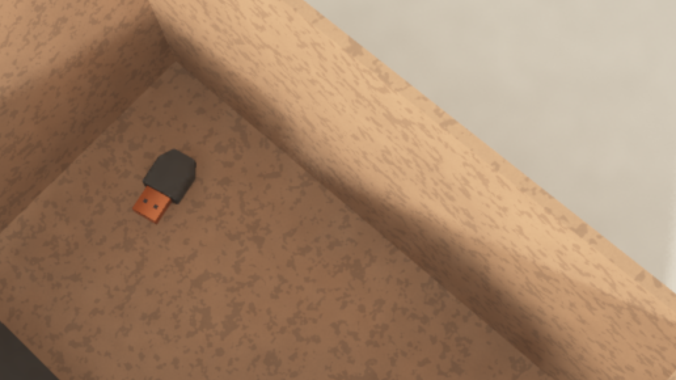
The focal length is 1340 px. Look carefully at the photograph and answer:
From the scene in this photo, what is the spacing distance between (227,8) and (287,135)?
92mm

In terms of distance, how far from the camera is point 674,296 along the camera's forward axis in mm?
365

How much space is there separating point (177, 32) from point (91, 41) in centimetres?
3.8

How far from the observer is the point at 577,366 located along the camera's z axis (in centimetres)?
48.4

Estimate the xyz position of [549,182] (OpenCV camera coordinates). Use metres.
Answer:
(0.088, -0.003, 0.562)

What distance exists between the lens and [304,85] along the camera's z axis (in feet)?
1.522

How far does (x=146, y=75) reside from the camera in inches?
22.76

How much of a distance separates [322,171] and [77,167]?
0.111 m

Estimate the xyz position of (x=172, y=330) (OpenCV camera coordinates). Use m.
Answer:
(-0.068, 0.058, 0.548)

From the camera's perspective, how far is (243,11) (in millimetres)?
449

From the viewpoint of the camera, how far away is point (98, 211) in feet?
1.866

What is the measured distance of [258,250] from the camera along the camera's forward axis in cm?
55.7

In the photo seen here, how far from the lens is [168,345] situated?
1.790 ft

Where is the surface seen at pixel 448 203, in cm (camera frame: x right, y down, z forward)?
(3.7, 0.5, 44.5)

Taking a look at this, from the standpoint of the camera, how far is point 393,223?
1.717 feet
